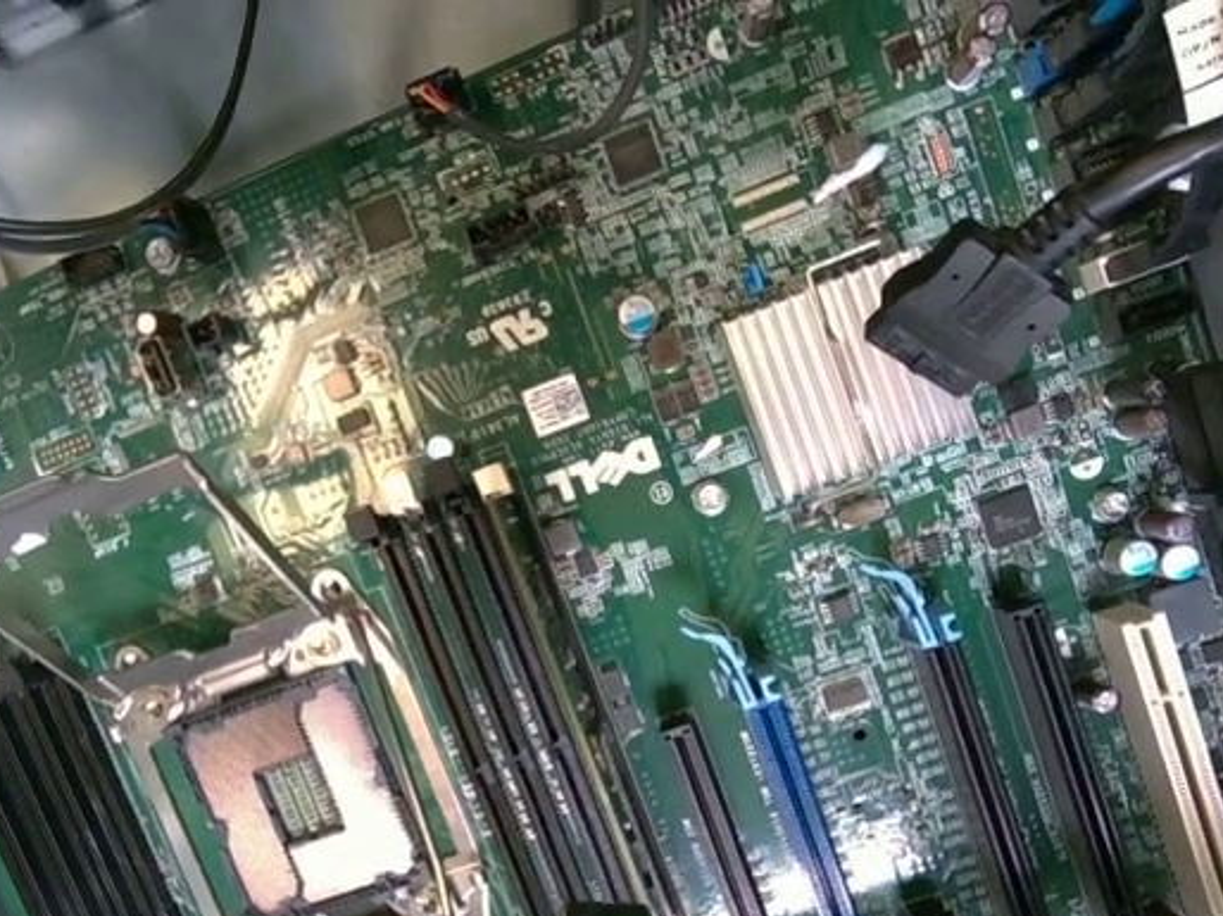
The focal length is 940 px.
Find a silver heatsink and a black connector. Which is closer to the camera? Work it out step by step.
Silver heatsink: pixel (836, 410), depth ≈ 20.4 cm
Black connector: pixel (962, 310), depth ≈ 14.4 cm
Depths: 14.4 < 20.4
Answer: black connector
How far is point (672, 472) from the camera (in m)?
0.219
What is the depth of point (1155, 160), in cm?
12.6
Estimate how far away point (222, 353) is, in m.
0.224
